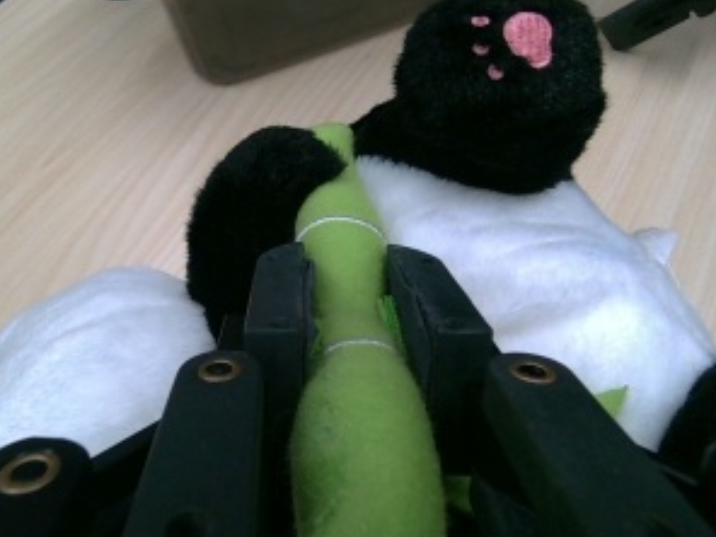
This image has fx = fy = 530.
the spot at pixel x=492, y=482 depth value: 7 centimeters
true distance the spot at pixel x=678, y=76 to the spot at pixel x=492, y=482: 33 centimeters
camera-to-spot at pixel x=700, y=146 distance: 29 centimeters
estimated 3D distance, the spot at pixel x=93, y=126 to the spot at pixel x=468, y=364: 32 centimeters
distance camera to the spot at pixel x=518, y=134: 13 centimeters
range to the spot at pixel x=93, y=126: 32 centimeters
